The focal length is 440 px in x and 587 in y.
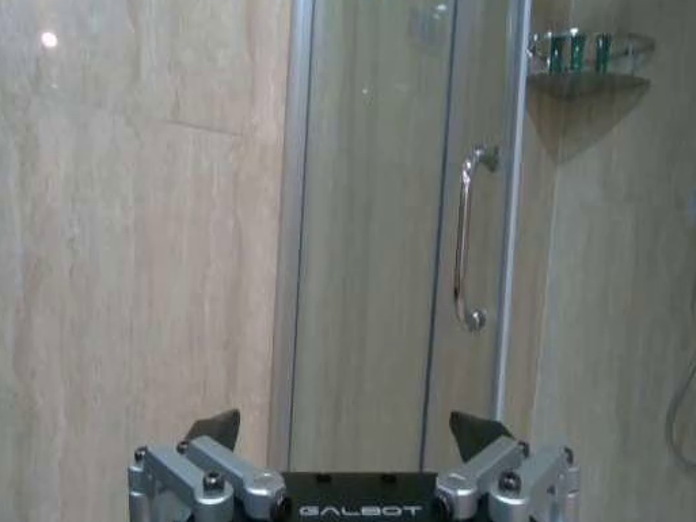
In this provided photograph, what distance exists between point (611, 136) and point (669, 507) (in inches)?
26.90

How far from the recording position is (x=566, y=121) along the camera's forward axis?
4.206ft

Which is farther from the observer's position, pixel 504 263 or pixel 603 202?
pixel 603 202

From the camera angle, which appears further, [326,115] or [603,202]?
[603,202]

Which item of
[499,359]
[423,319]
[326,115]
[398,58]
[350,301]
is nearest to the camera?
[499,359]

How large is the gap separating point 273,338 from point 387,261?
31.6 centimetres

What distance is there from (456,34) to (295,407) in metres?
0.540

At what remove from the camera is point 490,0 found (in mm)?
507

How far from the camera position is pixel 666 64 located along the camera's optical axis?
42.81 inches

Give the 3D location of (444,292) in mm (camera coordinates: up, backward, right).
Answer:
(-28, -526, 112)

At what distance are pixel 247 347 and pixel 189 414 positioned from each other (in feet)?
0.449

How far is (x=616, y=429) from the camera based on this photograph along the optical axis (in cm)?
113.5

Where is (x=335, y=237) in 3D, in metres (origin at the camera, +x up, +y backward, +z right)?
(0.029, -0.748, -0.022)

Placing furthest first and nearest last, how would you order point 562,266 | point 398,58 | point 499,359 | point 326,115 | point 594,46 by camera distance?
point 562,266 → point 594,46 → point 326,115 → point 398,58 → point 499,359

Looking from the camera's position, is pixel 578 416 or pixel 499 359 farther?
pixel 578 416

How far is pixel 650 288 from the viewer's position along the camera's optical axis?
42.95 inches

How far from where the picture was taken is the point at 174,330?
75.1cm

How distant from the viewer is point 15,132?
2.014ft

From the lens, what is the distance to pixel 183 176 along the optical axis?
2.435ft

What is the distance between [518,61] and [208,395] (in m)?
0.634

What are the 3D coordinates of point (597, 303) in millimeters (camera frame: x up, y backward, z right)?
(-83, -1191, 651)

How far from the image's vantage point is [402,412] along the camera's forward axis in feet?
1.882

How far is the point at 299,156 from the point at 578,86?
823mm
